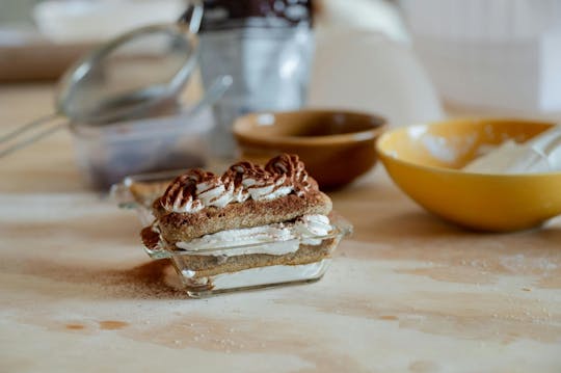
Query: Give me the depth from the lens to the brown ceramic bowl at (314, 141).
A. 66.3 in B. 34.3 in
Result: B
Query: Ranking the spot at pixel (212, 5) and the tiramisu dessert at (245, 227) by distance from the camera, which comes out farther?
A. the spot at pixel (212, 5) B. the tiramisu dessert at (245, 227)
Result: A
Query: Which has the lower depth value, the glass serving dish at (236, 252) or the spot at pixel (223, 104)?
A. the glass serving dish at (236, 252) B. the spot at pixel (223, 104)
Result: A
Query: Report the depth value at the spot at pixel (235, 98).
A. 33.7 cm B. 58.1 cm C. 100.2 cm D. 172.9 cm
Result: C
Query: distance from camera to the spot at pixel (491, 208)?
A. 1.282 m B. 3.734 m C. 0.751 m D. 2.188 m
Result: C
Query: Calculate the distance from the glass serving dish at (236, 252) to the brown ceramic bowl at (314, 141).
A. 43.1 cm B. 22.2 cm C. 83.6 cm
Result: B
